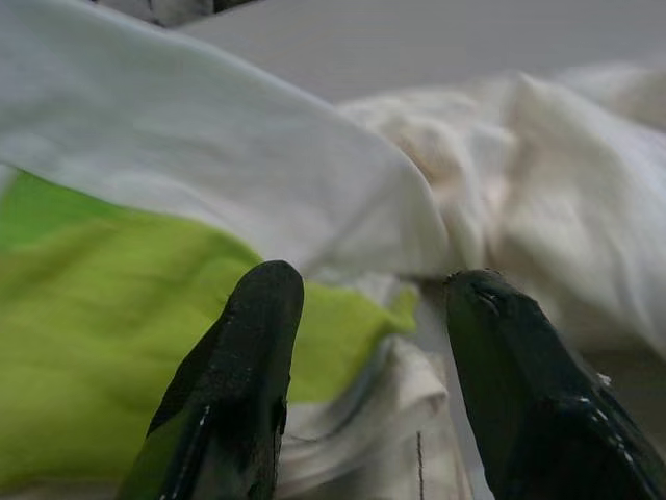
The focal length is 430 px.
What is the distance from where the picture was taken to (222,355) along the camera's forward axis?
64mm

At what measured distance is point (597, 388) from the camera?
6.1 cm

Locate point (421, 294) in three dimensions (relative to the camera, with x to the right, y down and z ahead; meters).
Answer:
(0.033, 0.017, 0.162)

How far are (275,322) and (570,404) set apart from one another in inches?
1.83

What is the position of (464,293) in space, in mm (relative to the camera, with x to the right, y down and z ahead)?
(26, 9, 86)

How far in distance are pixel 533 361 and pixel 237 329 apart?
47 millimetres

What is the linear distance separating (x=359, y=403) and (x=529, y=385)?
0.227 feet

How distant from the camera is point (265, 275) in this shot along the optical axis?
3.40 inches

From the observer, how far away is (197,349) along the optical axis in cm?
6.7

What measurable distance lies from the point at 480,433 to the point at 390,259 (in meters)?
0.090

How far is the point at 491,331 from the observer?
0.240 feet

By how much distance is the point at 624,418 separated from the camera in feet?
0.195

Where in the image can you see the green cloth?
[104, 323]

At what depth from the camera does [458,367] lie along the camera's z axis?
89mm

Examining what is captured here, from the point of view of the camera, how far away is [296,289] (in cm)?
9.0
